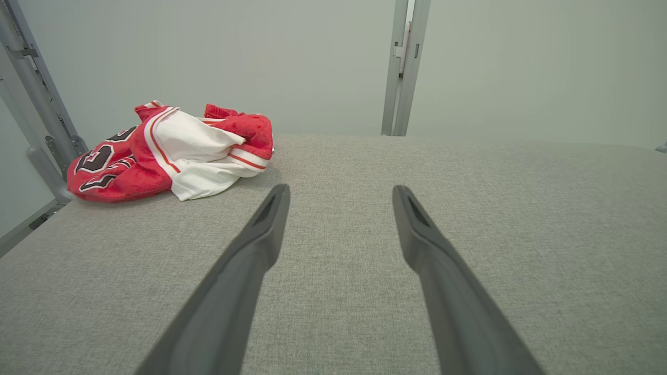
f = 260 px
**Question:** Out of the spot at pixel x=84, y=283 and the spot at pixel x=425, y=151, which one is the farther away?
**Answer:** The spot at pixel x=425, y=151 is further.

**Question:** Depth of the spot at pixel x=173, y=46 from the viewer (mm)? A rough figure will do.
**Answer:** I'd say 655 mm.

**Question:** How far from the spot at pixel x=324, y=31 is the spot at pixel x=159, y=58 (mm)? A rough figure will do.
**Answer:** Around 449 mm.

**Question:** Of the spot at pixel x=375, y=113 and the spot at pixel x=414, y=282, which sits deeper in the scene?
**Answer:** The spot at pixel x=375, y=113 is the farther one.

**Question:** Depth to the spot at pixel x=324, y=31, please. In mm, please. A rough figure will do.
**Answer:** Roughly 646 mm.

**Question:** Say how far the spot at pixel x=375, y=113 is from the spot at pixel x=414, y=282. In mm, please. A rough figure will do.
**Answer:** 625 mm or so.

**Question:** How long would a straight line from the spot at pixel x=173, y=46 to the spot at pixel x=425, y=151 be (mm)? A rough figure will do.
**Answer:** Looks like 694 mm.

